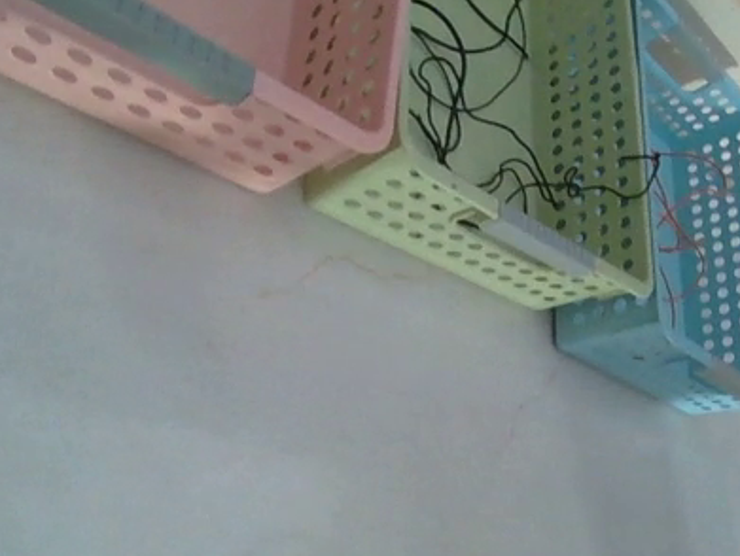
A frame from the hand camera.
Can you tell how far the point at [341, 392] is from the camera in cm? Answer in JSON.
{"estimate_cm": 36.3}
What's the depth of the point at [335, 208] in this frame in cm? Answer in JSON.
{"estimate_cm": 37.9}
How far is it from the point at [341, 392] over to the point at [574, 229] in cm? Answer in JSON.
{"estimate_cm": 21.5}
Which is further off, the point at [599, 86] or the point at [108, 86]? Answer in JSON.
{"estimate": "point at [599, 86]"}
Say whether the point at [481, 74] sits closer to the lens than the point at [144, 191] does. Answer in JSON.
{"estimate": false}
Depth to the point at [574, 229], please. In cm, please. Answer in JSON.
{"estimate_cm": 49.0}
